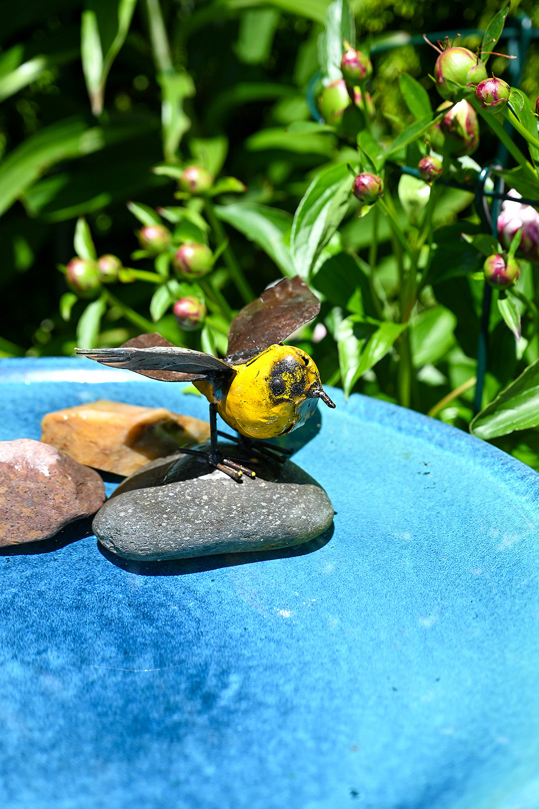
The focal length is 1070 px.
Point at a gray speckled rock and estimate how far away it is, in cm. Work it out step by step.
Pixel: (211, 512)
Endpoints: (95, 519), (331, 504)
Size in pixels = √((331 - 95)² + (519 - 504)²) = 236 px
Physical size ≈ 10.8 cm
Depth = focal length · physical size / size in pixels = 1070 · 10.8 / 236 = 49.0 cm
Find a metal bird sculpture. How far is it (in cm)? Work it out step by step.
Pixel: (245, 370)
Endpoints: (80, 353), (315, 366)
Size in pixels = √((315 - 80)² + (366 - 353)²) = 235 px
Physical size ≈ 10.7 cm
Depth = focal length · physical size / size in pixels = 1070 · 10.7 / 235 = 48.7 cm
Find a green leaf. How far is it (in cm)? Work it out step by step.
Pixel: (319, 216)
Endpoints: (296, 272), (341, 163)
Size in pixels = √((341 - 296)² + (272 - 163)²) = 118 px
Physical size ≈ 6.3 cm
Depth = focal length · physical size / size in pixels = 1070 · 6.3 / 118 = 57.1 cm
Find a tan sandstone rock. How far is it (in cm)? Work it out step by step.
Pixel: (121, 434)
Endpoints: (43, 433), (207, 434)
Size in pixels = √((207 - 43)² + (434 - 433)²) = 164 px
Physical size ≈ 8.6 cm
Depth = focal length · physical size / size in pixels = 1070 · 8.6 / 164 = 56.1 cm
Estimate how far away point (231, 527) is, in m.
0.485
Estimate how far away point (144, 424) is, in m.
0.557
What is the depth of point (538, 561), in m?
0.463
